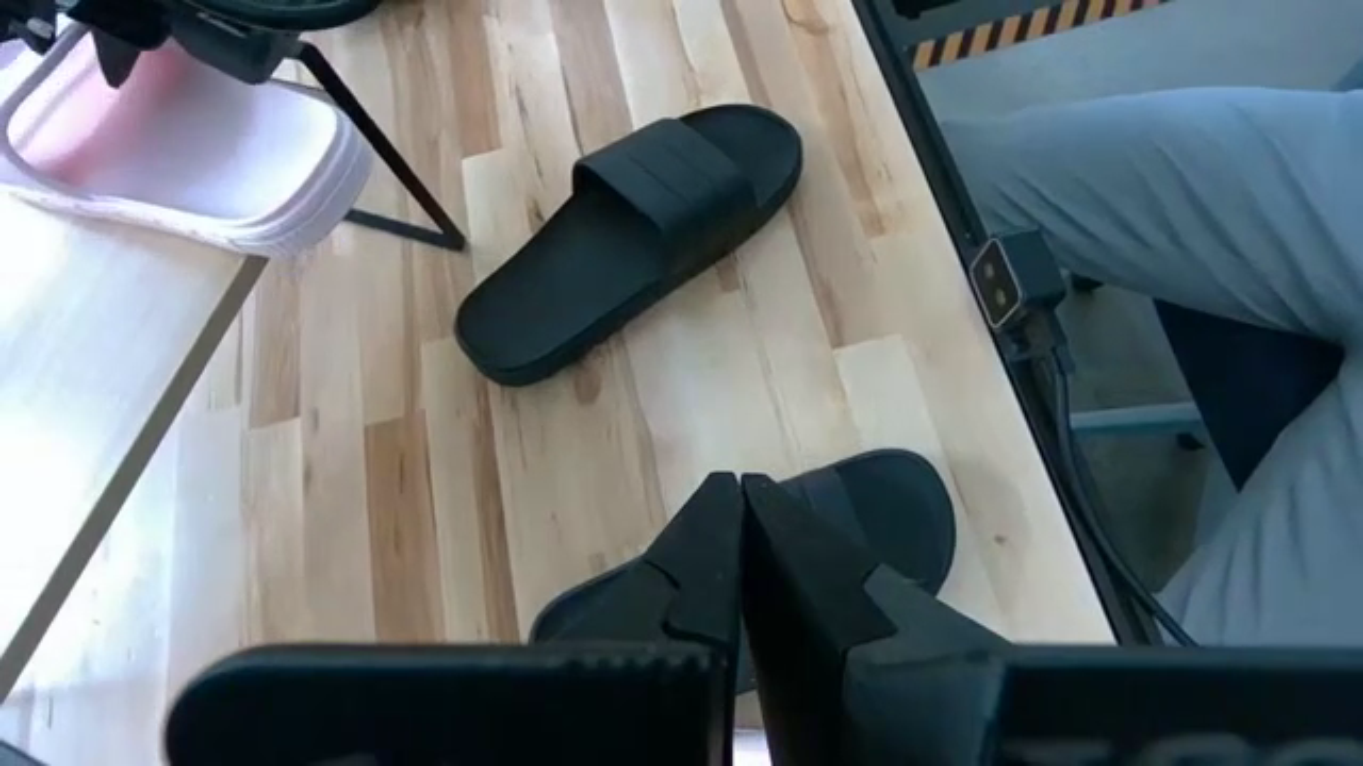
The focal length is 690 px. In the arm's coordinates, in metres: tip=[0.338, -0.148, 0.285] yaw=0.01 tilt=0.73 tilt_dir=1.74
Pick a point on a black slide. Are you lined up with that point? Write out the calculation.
Black slide: at (684, 188)
Where the gripper would land if it went straight down: (780, 617)
Error right in the image ~ -0.045 m
Error up in the image ~ 0.244 m
Image right, in the arm's axes = (cos(yaw), sin(yaw)) = (cos(0.01), sin(0.01)) = (1.000, 0.010)
Image up, in the arm's axes = (-sin(yaw), cos(yaw)) = (-0.010, 1.000)
Move = error right * image right + error up * image up = -0.045 * (1.000, 0.010) + 0.244 * (-0.010, 1.000) = (-0.047, 0.244) m
Target = tip + move = (0.338, -0.148) + (-0.047, 0.244) = (0.291, 0.096) m
Length of the move = sqrt((-0.047)**2 + 0.244**2) = 0.248 m
Lined up (within 0.02 m)? 0.248 >= 0.02, so no
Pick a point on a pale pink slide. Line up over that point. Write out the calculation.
Pale pink slide: at (201, 156)
Where the gripper would land if it went straight down: (780, 617)
Error right in the image ~ -0.252 m
Error up in the image ~ 0.194 m
Image right, in the arm's axes = (cos(yaw), sin(yaw)) = (cos(0.01), sin(0.01)) = (1.000, 0.010)
Image up, in the arm's axes = (-sin(yaw), cos(yaw)) = (-0.010, 1.000)
Move = error right * image right + error up * image up = -0.252 * (1.000, 0.010) + 0.194 * (-0.010, 1.000) = (-0.254, 0.191) m
Target = tip + move = (0.338, -0.148) + (-0.254, 0.191) = (0.084, 0.043) m
Length of the move = sqrt((-0.254)**2 + 0.191**2) = 0.318 m
Lined up before moving (within 0.02 m)? 0.318 >= 0.02, so no
